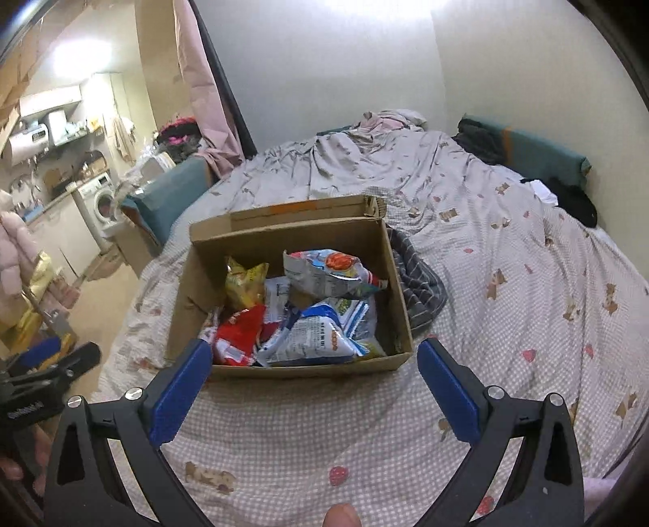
Q: Report the depth value at the yellow packet seen at (246,280). (in meters)
A: 0.338 metres
Q: Report the depth value at the red packet seen at (237,337). (in meters)
A: 0.302 metres
Q: Report the depth value at the dark grey striped cloth seen at (418,284). (in meters)
A: 0.349 metres
Q: Report the depth value at the open brown cardboard box seen at (400,320). (in meters)
A: 0.262 metres
Q: Report the depth value at point (178,378). (in meters)
A: 0.076 metres
